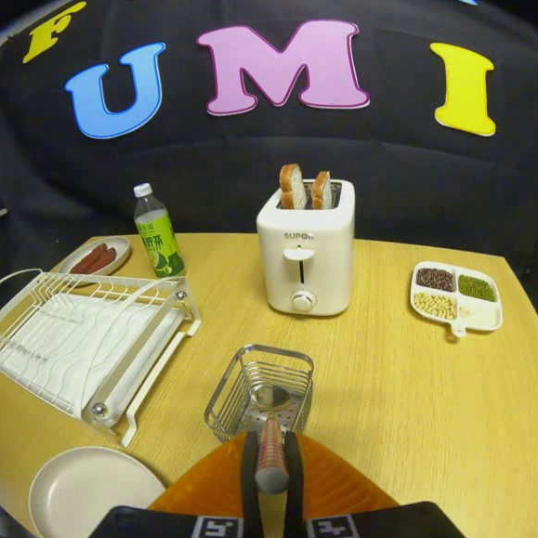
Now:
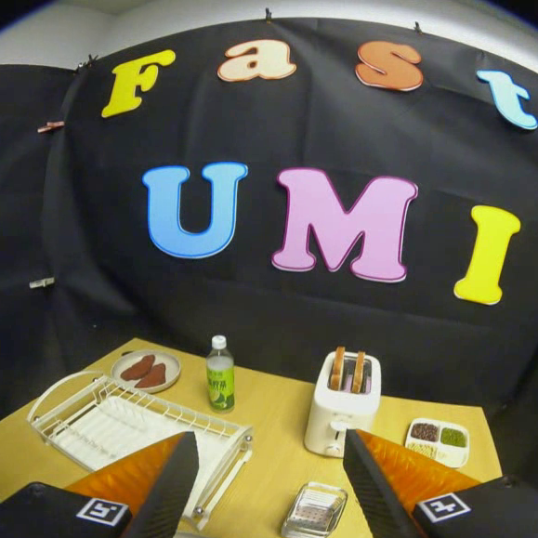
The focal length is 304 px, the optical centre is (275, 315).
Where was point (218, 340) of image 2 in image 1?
[141, 187]
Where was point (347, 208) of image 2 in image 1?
[280, 48]
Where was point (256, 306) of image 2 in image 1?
[203, 166]
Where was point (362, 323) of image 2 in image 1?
[331, 159]
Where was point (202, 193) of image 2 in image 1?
[123, 77]
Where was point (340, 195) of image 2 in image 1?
[270, 40]
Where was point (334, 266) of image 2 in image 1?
[279, 100]
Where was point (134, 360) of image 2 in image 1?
[84, 253]
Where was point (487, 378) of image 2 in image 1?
[504, 227]
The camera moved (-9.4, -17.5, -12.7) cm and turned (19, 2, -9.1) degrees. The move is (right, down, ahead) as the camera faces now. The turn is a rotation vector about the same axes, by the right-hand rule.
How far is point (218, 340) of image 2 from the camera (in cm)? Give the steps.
Match in image 1: (141, 187)
Lens distortion: too large to triangulate
Depth ≈ 61.8 cm
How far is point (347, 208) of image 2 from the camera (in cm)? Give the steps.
Match in image 1: (280, 48)
Lens distortion: too large to triangulate
Depth ≈ 69.5 cm
